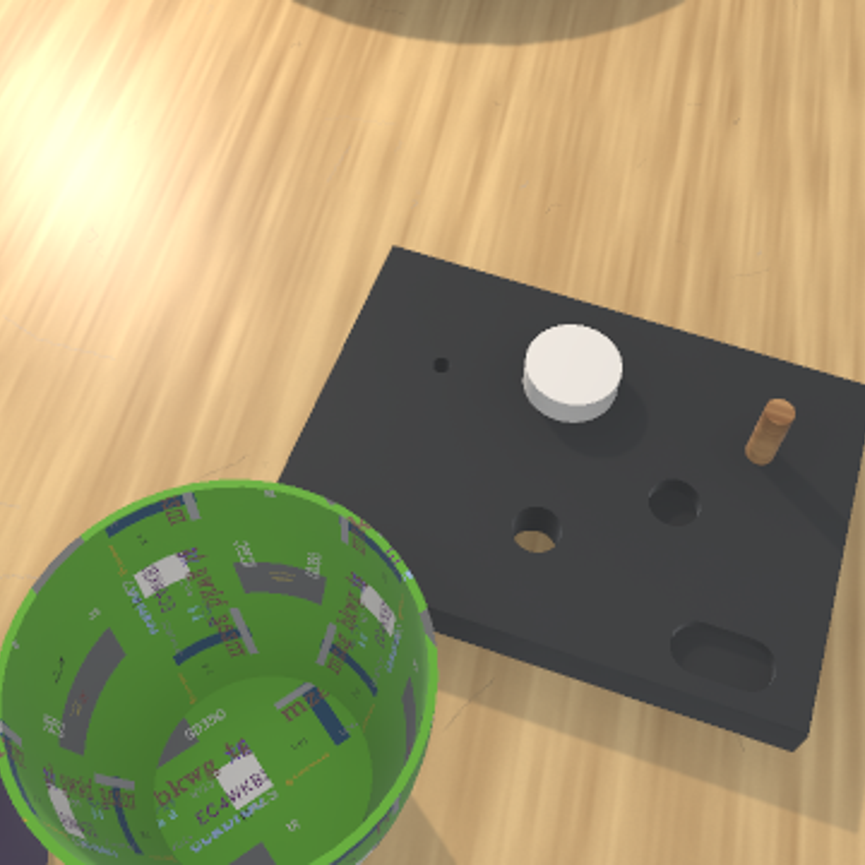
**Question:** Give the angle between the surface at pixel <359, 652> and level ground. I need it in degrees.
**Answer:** 77

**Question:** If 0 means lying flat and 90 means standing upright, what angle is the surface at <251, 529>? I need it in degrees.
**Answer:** 85

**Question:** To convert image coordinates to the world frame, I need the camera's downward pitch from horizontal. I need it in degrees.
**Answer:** 59

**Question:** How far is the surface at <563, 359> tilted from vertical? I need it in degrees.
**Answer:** 90

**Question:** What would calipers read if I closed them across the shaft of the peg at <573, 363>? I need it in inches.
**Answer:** 1

